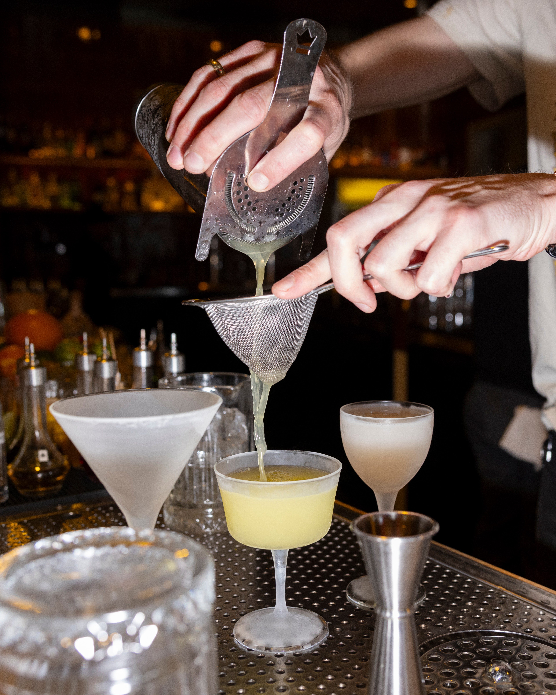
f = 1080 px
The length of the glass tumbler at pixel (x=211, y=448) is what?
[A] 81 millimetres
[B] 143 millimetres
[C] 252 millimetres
[B]
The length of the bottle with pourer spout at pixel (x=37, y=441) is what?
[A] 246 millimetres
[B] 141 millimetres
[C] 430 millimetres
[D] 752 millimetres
[B]
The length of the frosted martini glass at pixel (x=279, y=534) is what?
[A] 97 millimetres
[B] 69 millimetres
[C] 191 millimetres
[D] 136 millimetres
[D]
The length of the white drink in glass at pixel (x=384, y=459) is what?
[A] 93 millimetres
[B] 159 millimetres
[B]
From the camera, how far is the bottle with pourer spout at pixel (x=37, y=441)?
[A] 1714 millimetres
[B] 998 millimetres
[B]
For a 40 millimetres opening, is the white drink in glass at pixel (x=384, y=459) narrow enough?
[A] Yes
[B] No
[B]
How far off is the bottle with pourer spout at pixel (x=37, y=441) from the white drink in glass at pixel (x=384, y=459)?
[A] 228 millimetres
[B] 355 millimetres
[B]
